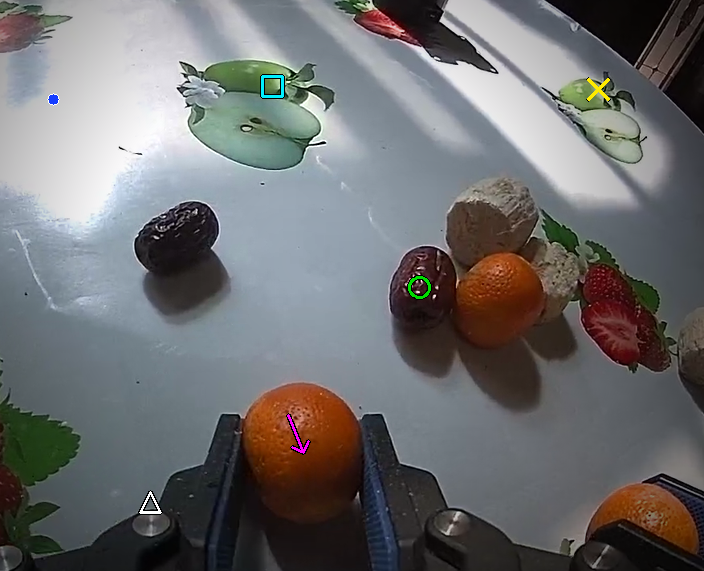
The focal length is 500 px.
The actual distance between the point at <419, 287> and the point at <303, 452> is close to 69 millimeters.
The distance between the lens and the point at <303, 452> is 98 millimeters.
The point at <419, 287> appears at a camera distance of 150 millimeters.
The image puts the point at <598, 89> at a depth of 334 millimeters.
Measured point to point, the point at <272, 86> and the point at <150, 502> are 193 millimeters apart.
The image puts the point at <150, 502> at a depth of 106 millimeters.
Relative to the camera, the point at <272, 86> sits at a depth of 225 millimeters.
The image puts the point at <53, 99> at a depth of 179 millimeters.
